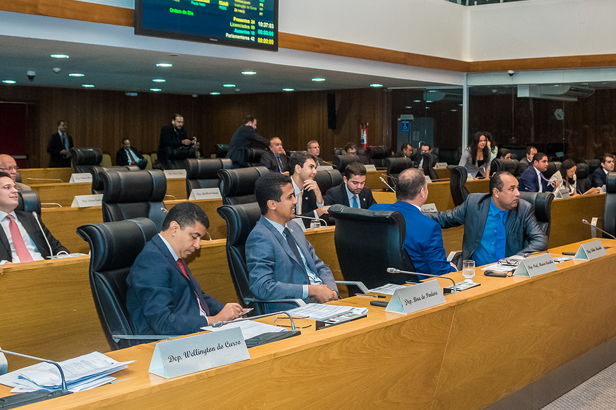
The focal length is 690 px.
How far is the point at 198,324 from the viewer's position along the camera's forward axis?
2.98 meters

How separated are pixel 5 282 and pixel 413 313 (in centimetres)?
209

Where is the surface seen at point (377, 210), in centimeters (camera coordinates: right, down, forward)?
(38, 3, 381)

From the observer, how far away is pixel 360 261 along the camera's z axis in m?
3.76

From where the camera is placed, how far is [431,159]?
462 inches

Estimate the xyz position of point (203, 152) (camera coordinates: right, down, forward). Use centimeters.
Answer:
(-281, -142, 1890)

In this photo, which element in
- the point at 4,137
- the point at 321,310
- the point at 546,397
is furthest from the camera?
the point at 4,137

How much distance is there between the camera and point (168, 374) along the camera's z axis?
1897 millimetres

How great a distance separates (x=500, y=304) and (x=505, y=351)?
0.95 ft

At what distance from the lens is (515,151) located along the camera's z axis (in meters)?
12.3

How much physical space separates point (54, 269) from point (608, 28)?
33.4ft

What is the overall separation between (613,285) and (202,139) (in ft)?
50.8

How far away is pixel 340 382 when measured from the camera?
2369 mm

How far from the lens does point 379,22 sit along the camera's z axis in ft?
34.5

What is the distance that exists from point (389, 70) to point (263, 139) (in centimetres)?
343

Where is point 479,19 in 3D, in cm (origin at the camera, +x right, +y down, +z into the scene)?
(313, -338, 1239)

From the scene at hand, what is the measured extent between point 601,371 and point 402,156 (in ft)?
25.9

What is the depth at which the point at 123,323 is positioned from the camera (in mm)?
3072

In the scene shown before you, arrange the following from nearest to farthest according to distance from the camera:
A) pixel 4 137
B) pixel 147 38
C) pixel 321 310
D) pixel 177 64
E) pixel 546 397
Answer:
pixel 321 310, pixel 546 397, pixel 147 38, pixel 177 64, pixel 4 137

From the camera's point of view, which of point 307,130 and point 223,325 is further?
point 307,130

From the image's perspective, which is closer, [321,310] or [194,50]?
[321,310]

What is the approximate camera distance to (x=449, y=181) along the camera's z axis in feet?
29.4

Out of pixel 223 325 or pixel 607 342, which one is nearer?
pixel 223 325
